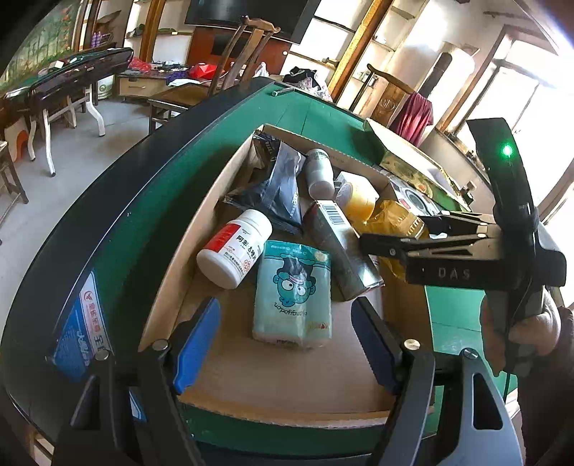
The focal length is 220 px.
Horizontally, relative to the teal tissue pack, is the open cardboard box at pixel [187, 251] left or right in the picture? left
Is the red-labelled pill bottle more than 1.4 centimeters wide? yes
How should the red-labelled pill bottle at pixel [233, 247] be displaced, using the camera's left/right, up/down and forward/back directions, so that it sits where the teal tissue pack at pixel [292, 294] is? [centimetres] right 3.8, down 3.1, forward 0.6
